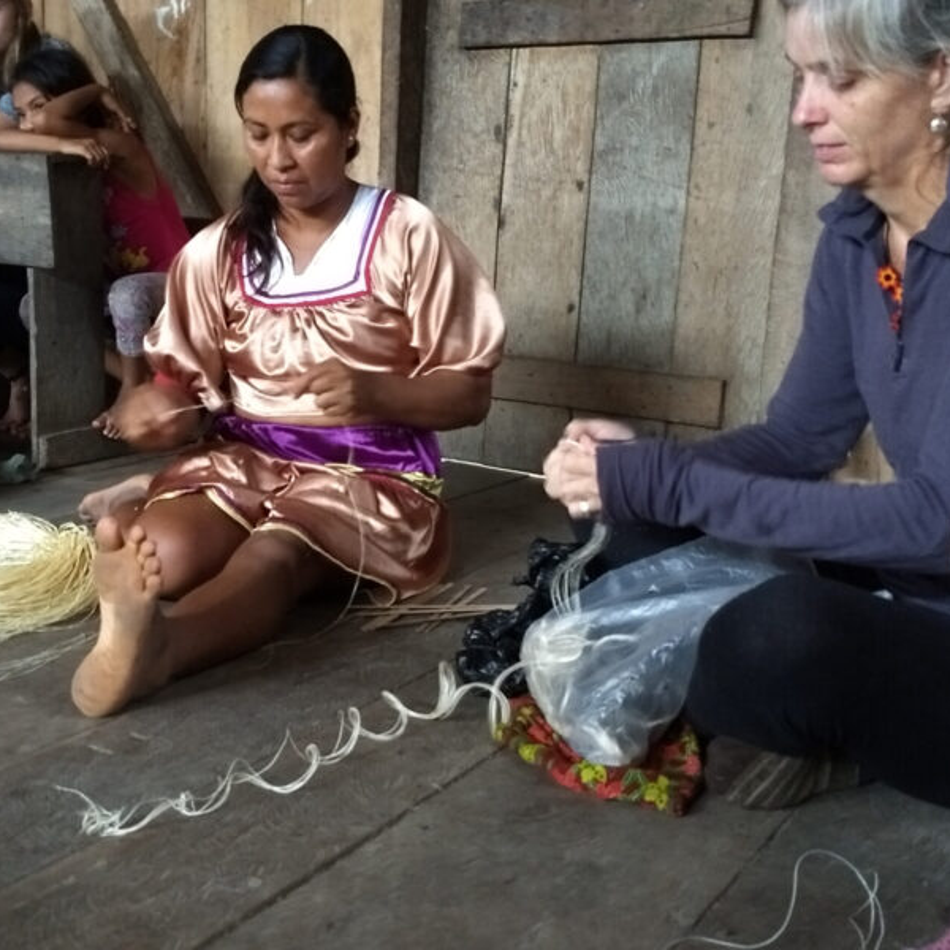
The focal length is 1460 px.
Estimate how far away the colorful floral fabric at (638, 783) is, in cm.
166.6
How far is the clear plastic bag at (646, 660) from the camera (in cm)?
171.7
